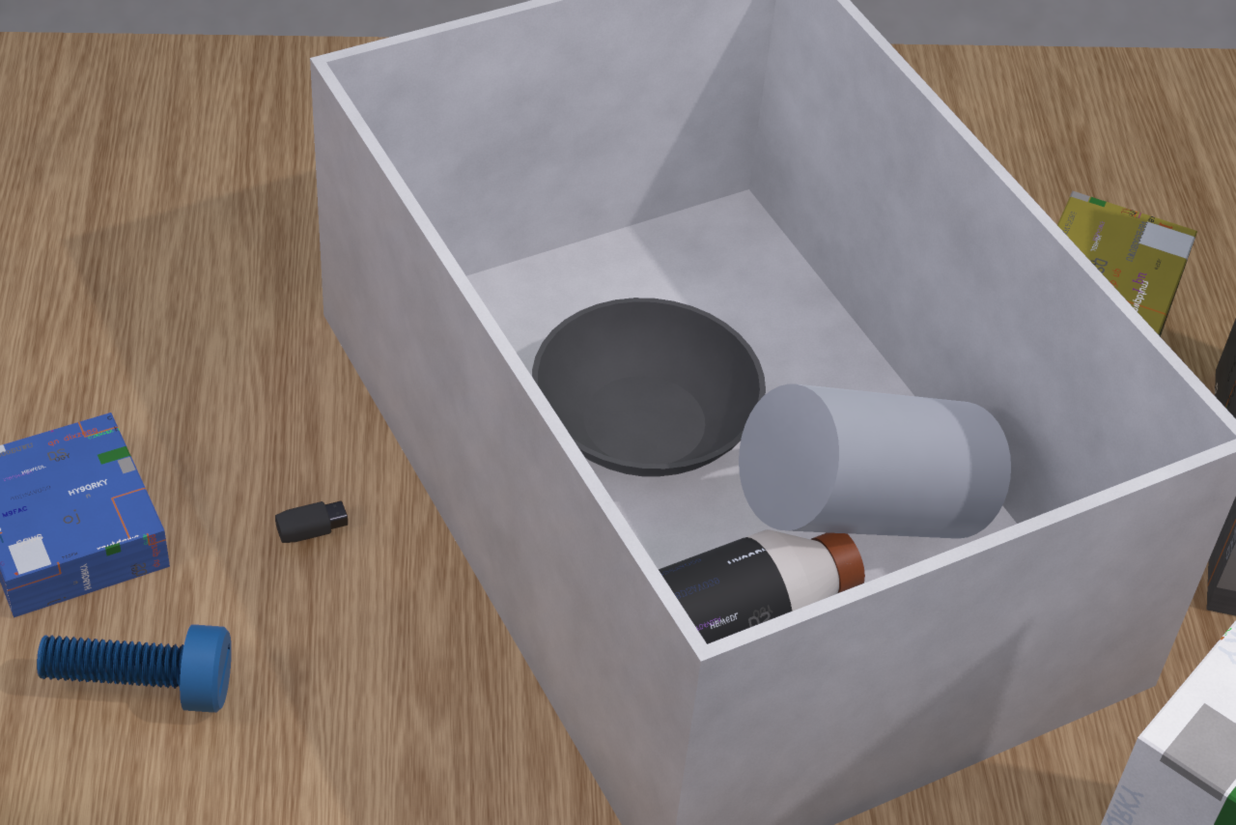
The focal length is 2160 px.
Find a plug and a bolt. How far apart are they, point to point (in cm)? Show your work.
Plug: at (310, 521), depth ≈ 102.7 cm
Bolt: at (147, 664), depth ≈ 95.0 cm
Difference in the image plane ≈ 8.5 cm
Depth difference = 102.7 - 95.0 = 7.7 cm
Straight-line distance = √(difference in the image plane² + depth difference²) = √(8.5² + 7.7²) = 11.5 cm
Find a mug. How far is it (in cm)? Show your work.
Position in the image: (873, 463)
Opposite edges: (739, 455), (1010, 467)
Apparent size = √((1010 - 739)² + (467 - 455)²) = 271 px
Real size ≈ 12.9 cm
Distance from the camera = focal length · real size / apparent size = 2160 · 12.9 / 271 = 102.8 cm
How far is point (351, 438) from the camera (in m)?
1.079
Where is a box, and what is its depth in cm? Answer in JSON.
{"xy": [73, 516], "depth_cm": 99.9}
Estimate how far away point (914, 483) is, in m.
0.975
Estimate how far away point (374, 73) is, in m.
1.028
